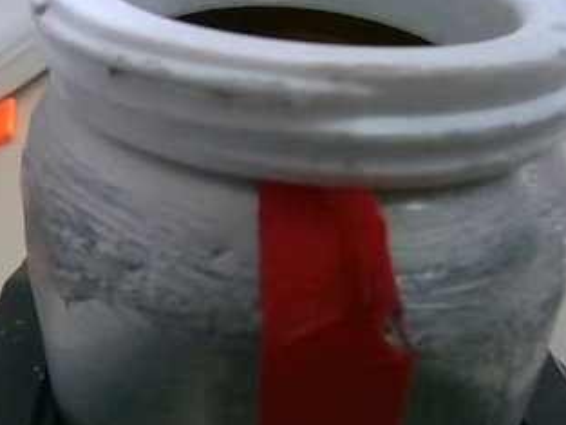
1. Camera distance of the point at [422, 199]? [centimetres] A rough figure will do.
5 centimetres
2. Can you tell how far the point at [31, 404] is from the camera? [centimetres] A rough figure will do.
6 centimetres
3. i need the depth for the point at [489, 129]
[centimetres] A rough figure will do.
5 centimetres
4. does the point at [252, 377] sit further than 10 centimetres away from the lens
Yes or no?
no
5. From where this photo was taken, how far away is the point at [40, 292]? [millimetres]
58 millimetres
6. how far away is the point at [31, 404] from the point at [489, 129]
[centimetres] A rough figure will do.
4 centimetres
